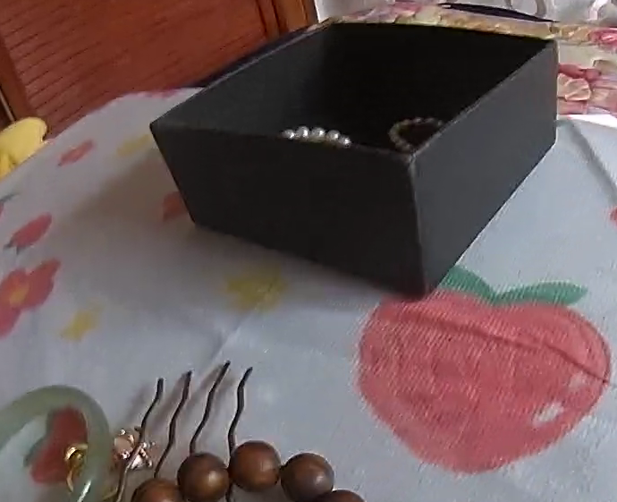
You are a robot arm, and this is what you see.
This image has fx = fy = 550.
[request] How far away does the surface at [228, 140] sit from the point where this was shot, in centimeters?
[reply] The range from the camera to the surface at [228, 140] is 19.7 centimeters.
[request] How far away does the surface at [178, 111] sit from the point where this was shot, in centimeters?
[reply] The range from the camera to the surface at [178, 111] is 23.4 centimeters.
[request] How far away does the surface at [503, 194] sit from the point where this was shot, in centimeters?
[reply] The range from the camera to the surface at [503, 194] is 21.2 centimeters.
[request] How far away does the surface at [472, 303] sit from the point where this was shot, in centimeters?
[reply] The range from the camera to the surface at [472, 303] is 17.9 centimeters.
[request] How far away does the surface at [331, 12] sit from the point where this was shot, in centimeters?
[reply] The range from the camera to the surface at [331, 12] is 228.0 centimeters.
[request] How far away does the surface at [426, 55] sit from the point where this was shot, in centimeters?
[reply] The range from the camera to the surface at [426, 55] is 26.0 centimeters.
